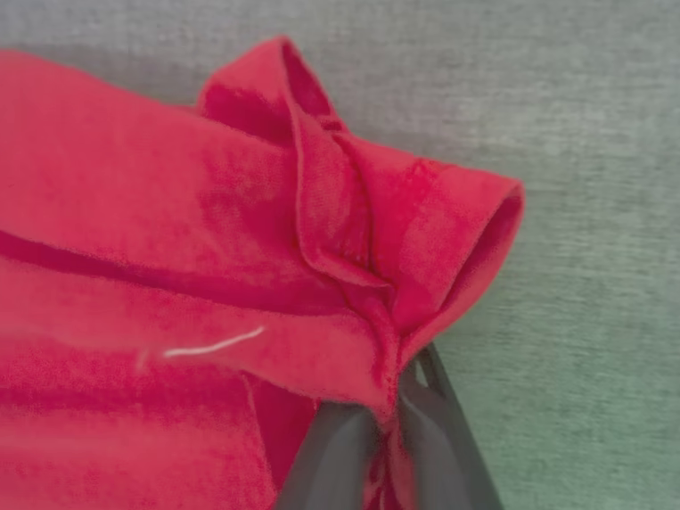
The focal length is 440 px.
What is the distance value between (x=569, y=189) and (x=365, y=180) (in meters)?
0.042

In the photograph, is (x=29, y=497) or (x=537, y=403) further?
(x=29, y=497)

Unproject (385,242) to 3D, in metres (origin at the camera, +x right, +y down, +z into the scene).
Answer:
(0.009, -0.002, 0.089)

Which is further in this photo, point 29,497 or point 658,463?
point 29,497

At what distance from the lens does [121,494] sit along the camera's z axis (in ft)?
0.400

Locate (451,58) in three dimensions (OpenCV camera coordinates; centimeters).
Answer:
(2.3, -4.1, 8.9)

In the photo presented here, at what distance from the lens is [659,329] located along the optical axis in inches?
3.32

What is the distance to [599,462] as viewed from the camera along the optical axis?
91 mm

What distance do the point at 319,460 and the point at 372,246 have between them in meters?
0.042

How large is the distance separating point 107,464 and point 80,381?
24mm

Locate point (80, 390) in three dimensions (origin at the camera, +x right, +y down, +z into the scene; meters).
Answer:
(-0.066, 0.035, 0.119)

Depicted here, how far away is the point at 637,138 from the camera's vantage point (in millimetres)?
82

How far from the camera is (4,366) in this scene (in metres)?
0.122

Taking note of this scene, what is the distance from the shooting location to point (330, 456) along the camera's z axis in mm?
65

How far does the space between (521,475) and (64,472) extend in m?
0.119

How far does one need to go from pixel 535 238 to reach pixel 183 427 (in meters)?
0.094

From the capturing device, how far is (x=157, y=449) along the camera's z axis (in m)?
0.117

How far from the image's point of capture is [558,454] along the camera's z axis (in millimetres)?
93

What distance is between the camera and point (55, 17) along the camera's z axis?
0.110m

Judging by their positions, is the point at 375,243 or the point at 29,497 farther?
the point at 29,497

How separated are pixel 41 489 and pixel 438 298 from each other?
4.84 inches
